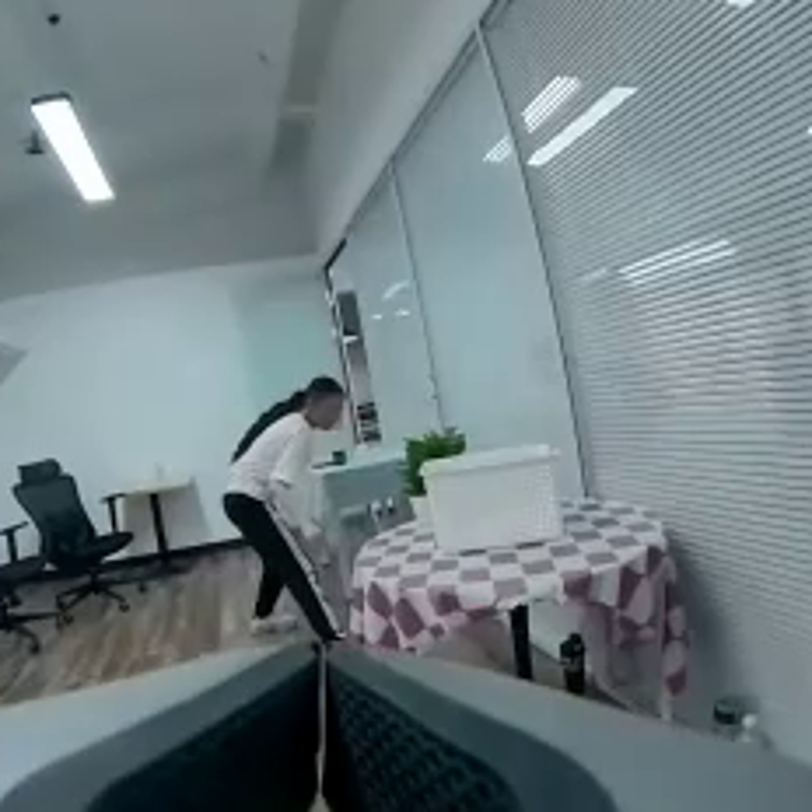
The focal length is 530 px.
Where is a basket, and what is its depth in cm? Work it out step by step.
Position in the image: (491, 491)
Edges: (427, 508), (556, 492)
Apparent size = sqrt((556 - 427)^2 + (508 - 492)^2) = 130 px
True size ≈ 32.0 cm
Depth = focal length * true size / apparent size = 530 * 32.0 / 130 = 130.5 cm
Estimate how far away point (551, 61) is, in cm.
138.8
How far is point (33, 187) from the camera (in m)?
3.92
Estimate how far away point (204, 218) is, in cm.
457.3
